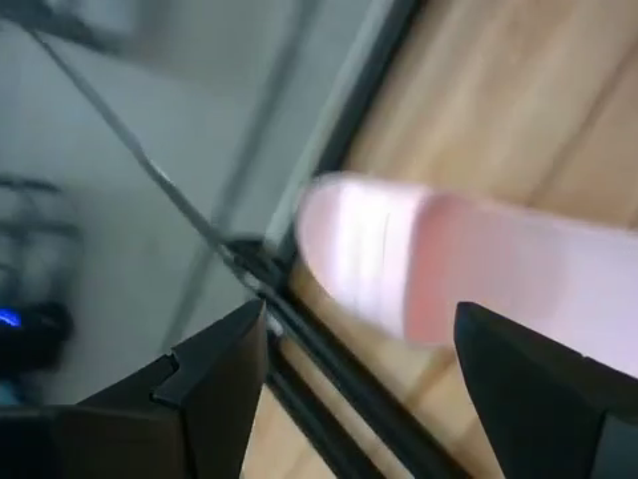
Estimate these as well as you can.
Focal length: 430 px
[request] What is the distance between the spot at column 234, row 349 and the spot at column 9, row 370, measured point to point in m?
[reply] around 3.32 m
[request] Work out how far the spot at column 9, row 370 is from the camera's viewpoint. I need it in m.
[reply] around 2.67 m
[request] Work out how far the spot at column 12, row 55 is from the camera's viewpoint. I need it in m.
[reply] around 3.46 m
